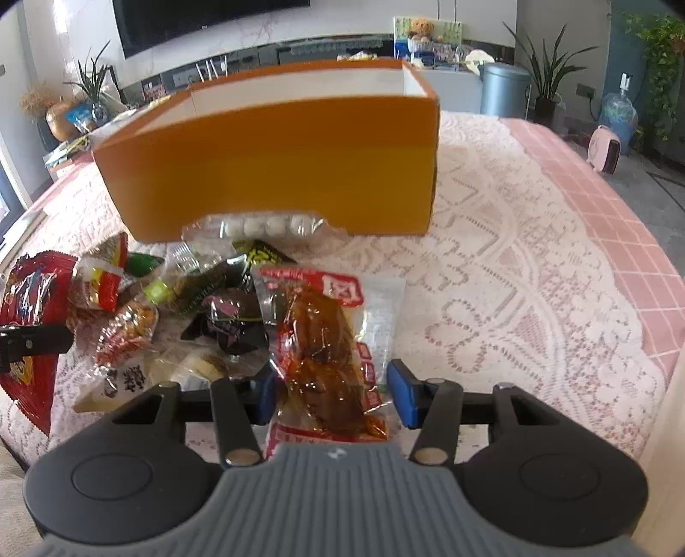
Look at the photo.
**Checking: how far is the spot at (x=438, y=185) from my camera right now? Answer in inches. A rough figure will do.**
Depth: 12 in.

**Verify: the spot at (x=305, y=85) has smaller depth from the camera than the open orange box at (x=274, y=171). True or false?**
false

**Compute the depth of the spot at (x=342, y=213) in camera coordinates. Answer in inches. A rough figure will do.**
Somewhere near 10 in.

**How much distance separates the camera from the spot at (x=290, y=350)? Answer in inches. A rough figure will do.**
5 in.

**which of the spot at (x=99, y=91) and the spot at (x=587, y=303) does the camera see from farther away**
Farther: the spot at (x=99, y=91)

